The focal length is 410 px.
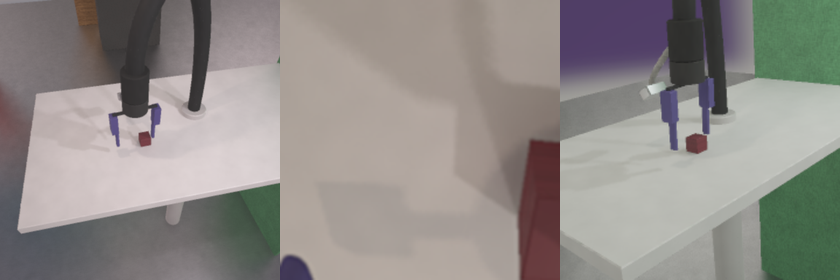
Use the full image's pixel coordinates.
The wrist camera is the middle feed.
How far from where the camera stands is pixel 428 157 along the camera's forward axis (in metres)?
0.144

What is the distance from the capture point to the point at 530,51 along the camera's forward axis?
0.121m

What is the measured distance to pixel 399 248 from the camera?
16.7cm

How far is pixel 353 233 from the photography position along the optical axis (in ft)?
0.551

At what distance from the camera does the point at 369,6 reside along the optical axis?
123mm

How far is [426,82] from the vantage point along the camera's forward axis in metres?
0.132
